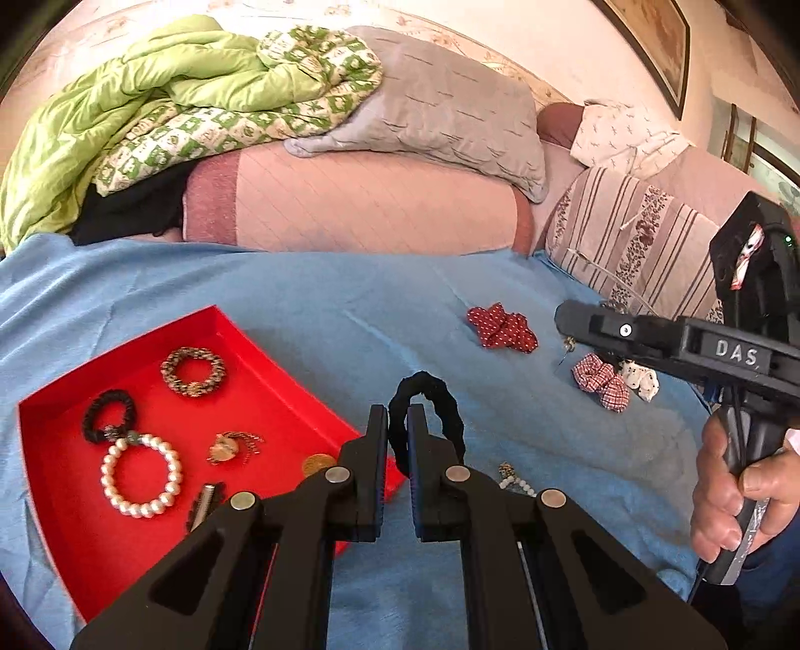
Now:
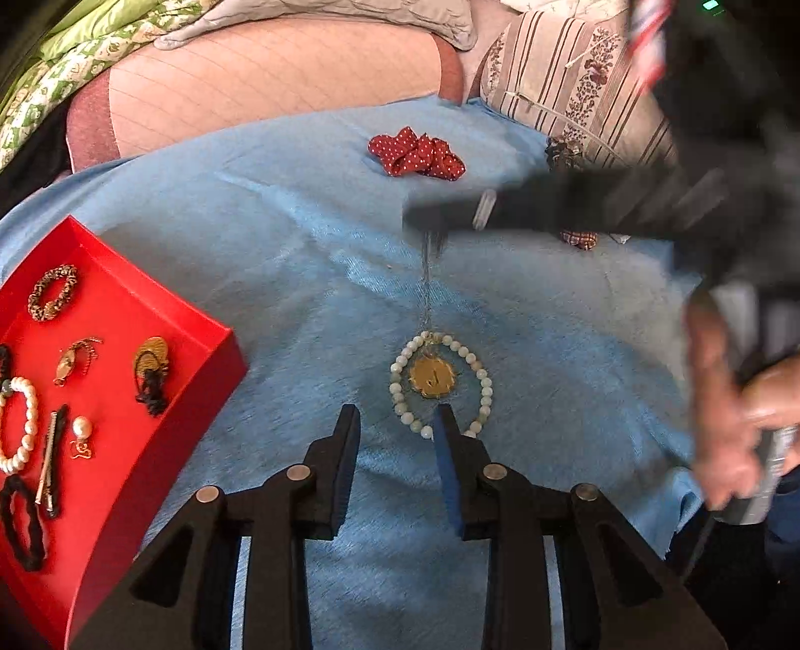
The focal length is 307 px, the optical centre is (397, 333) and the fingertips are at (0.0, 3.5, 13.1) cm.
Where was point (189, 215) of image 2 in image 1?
[325, 347]
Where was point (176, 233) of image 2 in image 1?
[317, 362]
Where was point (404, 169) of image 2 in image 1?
[496, 344]
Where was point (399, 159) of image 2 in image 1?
[492, 334]
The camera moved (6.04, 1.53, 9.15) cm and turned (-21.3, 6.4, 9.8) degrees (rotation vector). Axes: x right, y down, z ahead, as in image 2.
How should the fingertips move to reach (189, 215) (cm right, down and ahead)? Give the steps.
Same point in image 1: (325, 347)
Lens distortion: too large to triangulate
Depth by eye ≈ 19.9 cm
Right of the camera ≈ -17.4 cm
Down from the camera ≈ -9.9 cm
From the fingertips = (right, down, depth) − fingertips = (-17.4, -9.9, 19.9) − (0.0, 3.5, 13.1) = (-17.4, -13.4, 6.8) cm
Between the fingers? no
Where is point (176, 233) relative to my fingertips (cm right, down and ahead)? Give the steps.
Same point in image 1: (317, 362)
Lens distortion: too large to triangulate
Depth by eye ≈ 18.5 cm
Right of the camera ≈ -17.3 cm
Down from the camera ≈ -7.8 cm
From the fingertips = (right, down, depth) − fingertips = (-17.3, -7.8, 18.5) − (0.0, 3.5, 13.1) = (-17.3, -11.3, 5.4) cm
Between the fingers? no
